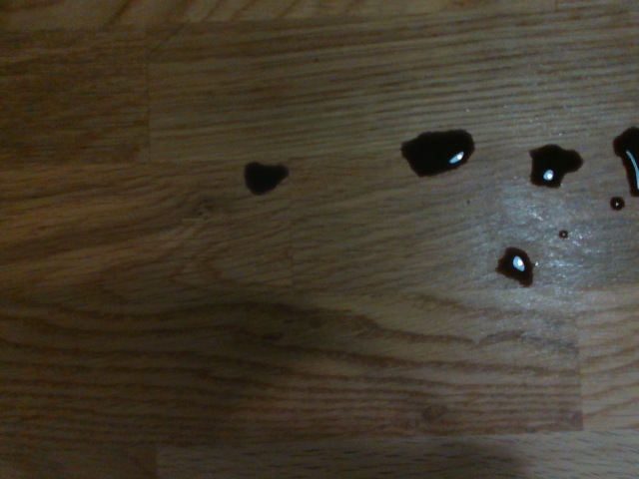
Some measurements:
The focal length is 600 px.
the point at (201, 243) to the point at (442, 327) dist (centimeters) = 9.2
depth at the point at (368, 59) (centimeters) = 22.2
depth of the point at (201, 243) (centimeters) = 21.9
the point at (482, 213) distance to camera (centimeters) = 21.9
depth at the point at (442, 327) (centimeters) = 21.8
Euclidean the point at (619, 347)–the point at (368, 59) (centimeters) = 13.7
